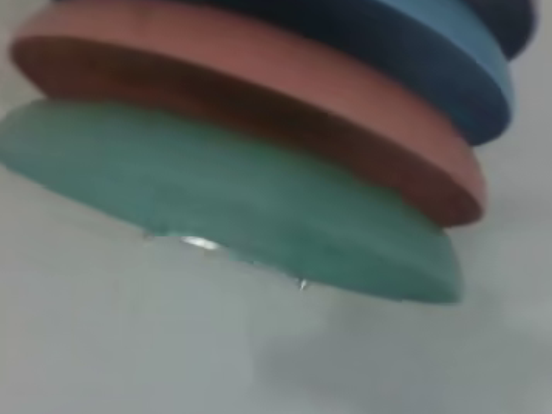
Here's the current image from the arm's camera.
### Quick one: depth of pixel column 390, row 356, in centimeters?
50.0 cm

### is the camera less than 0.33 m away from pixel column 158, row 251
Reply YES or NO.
NO

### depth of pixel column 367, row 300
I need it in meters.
0.501 m

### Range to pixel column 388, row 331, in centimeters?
50.0 cm

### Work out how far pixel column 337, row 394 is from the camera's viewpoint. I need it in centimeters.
49.7 cm

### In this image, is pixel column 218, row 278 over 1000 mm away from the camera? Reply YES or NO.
NO

